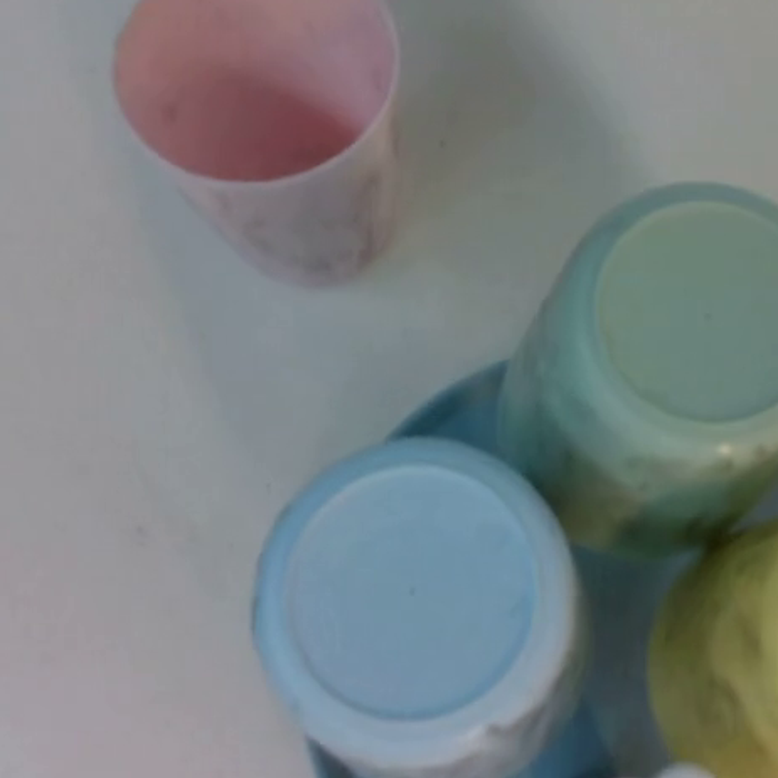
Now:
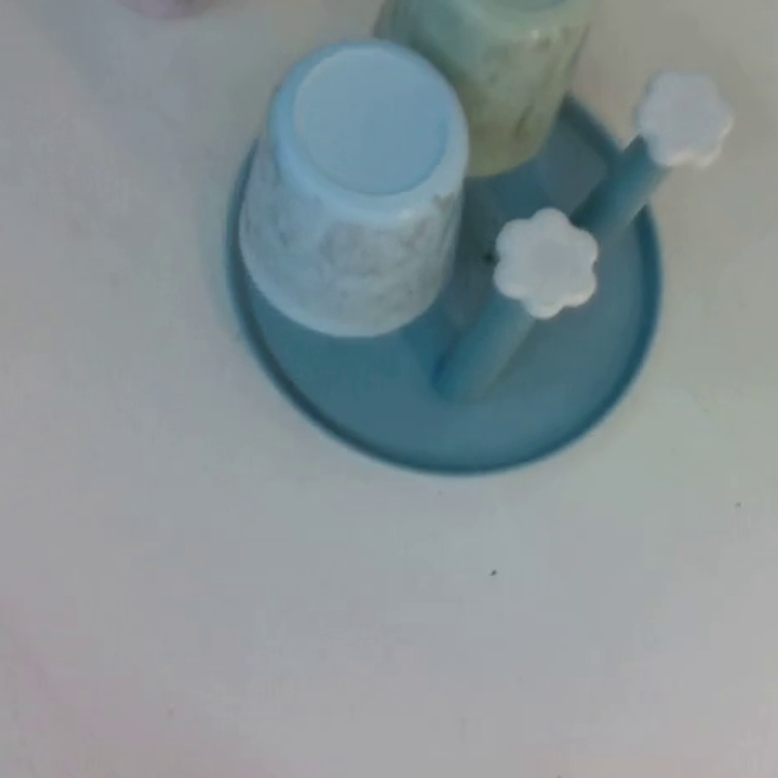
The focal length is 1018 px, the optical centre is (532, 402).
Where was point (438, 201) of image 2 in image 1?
[498, 732]
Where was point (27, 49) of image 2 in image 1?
[134, 310]
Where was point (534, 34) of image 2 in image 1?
[708, 451]
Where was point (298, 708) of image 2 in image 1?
out of view
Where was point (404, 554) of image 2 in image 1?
out of view
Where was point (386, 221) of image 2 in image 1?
[411, 751]
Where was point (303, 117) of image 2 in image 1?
[305, 573]
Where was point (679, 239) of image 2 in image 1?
out of view
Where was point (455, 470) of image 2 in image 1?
out of view
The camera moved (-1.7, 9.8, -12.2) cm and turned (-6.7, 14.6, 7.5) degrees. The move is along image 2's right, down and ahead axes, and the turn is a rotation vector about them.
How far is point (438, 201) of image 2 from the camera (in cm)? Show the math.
Match in image 1: (498, 732)
Lens distortion: small
Corrected for the turn = (498, 732) rotated by (6.7, -14.6, -7.5) degrees = (273, 633)
Shift in y = 633 - 201 = 432 px
Pixels from centre = 633 - 402 = 231 px
Depth = (focal length * move down - pixels from centre * move ahead) / shift = (1018 * 9.8 - 231 * (-12.2)) / 432 = (9976.4 - (-2818.2)) / 432 = 12794.6 / 432 = 29.6 cm
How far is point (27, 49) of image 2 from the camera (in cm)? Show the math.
Match in image 1: (134, 310)
Lens distortion: small
Corrected for the turn = (134, 310) rotated by (6.7, -14.6, -7.5) degrees = (-235, 245)
Shift in x = -235 - 27 = -262 px
Pixels from centre = -235 - 532 = -767 px
Depth = (focal length * move right - pixels from centre * move ahead) / shift = (1018 * (-1.7) - (-767) * (-12.2)) / (-262) = (-1730.6 - 9357.4) / (-262) = -11088 / (-262) = 42.3 cm
